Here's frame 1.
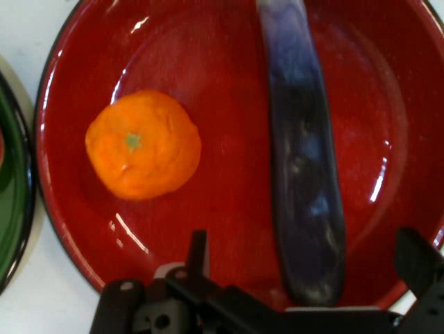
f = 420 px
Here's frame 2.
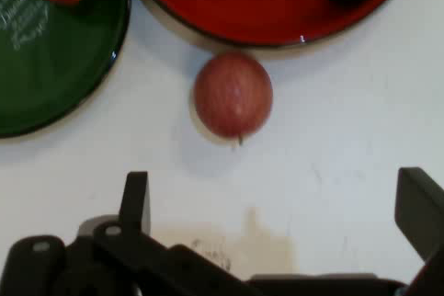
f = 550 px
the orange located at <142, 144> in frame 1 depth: 22.3 cm
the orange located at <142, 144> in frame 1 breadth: 6.3 cm
